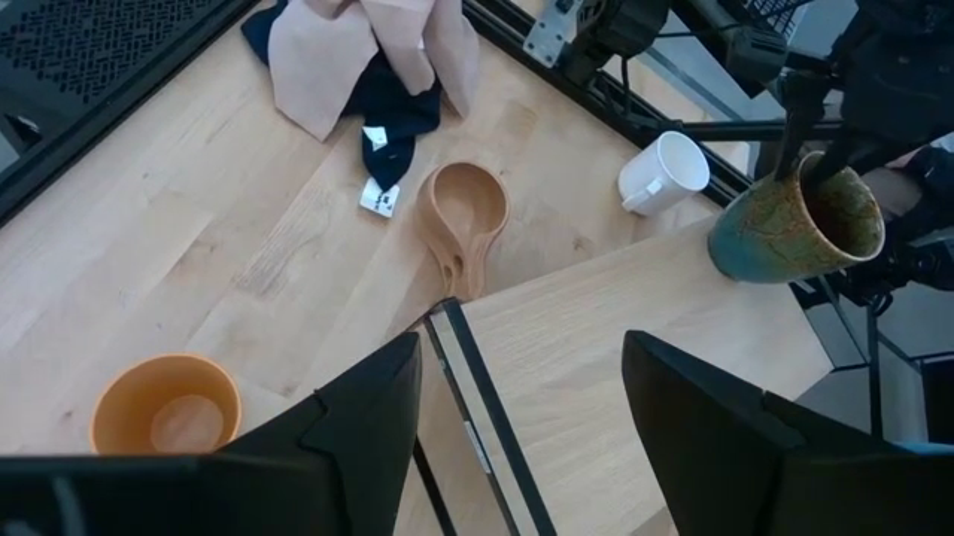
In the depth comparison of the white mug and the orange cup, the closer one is the orange cup.
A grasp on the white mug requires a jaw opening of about 3 inches.
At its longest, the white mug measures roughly 5 inches.
